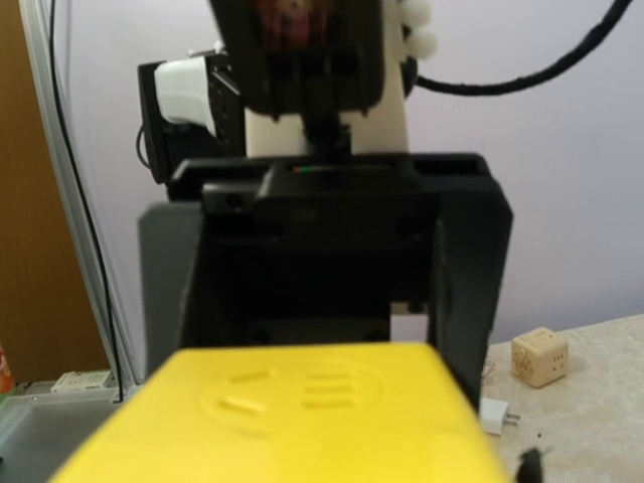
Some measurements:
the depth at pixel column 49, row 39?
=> 653 mm
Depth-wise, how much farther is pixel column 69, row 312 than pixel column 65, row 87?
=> 257 mm
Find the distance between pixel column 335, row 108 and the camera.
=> 117 mm
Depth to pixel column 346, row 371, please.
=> 86 mm
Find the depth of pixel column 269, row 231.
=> 146 mm
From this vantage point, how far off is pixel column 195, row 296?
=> 123 mm
